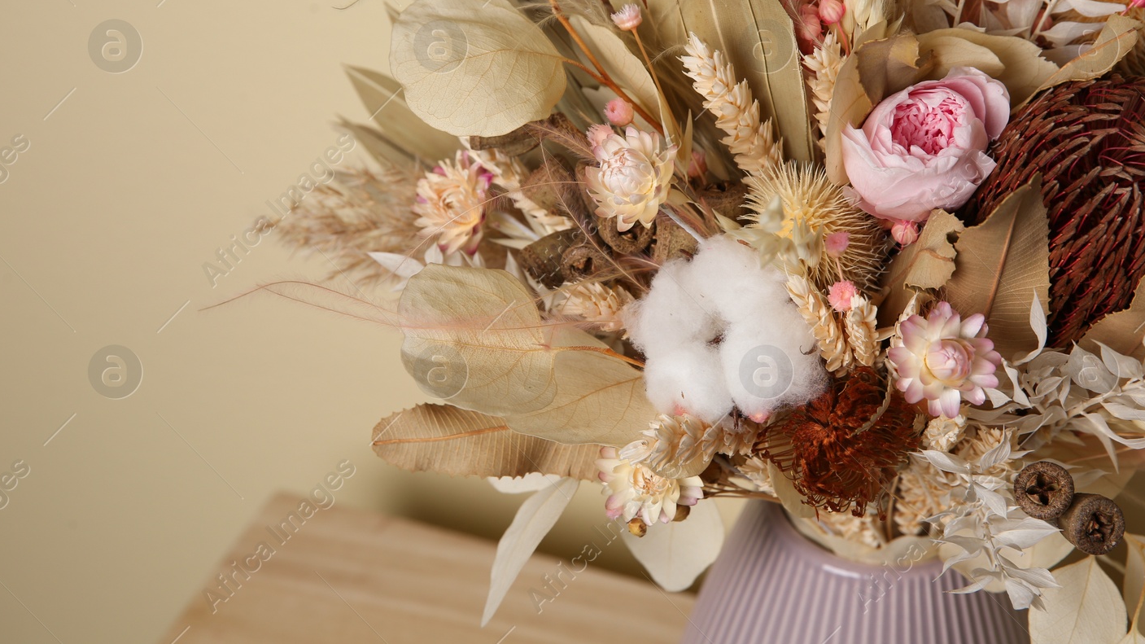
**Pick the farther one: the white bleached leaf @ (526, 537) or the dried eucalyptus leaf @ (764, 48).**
the white bleached leaf

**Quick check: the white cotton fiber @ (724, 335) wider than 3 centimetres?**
yes

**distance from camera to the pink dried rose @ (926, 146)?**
It's roughly 33.1 centimetres from the lens.

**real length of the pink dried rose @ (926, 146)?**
Probably 5.6 centimetres.

